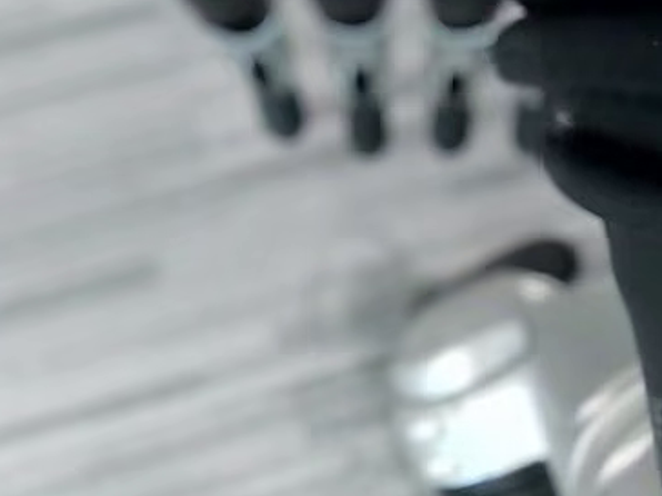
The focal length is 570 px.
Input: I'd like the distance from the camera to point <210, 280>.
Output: Estimated at 63.4 cm.
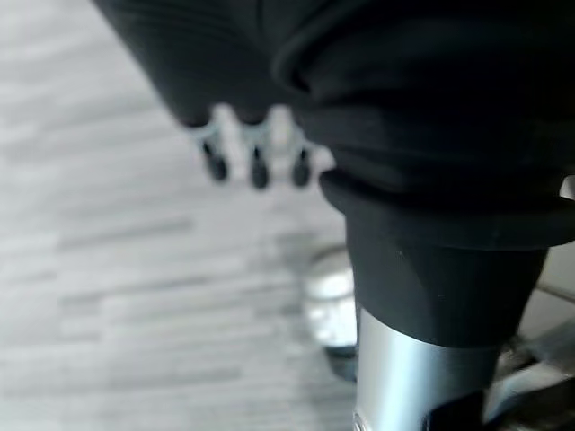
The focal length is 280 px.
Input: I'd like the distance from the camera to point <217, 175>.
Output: Estimated at 17.2 cm.
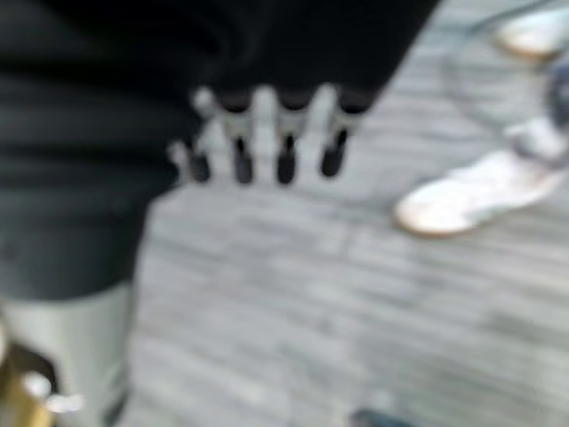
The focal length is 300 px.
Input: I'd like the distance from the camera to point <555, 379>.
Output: Estimated at 54.7 cm.
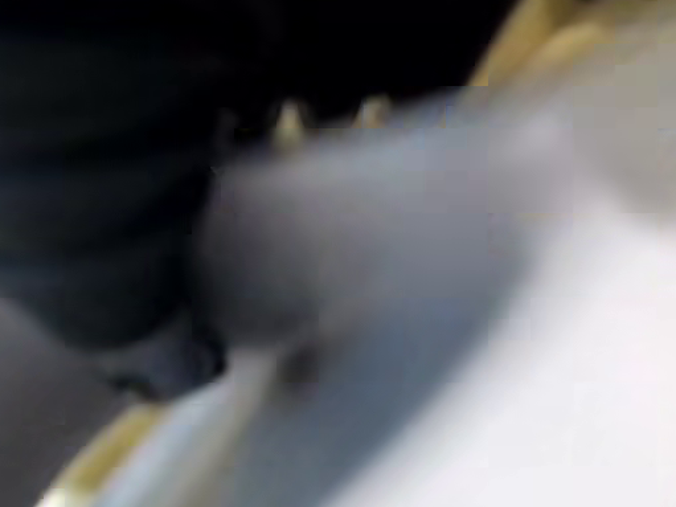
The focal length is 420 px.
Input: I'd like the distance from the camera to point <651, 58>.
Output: Estimated at 14.4 cm.
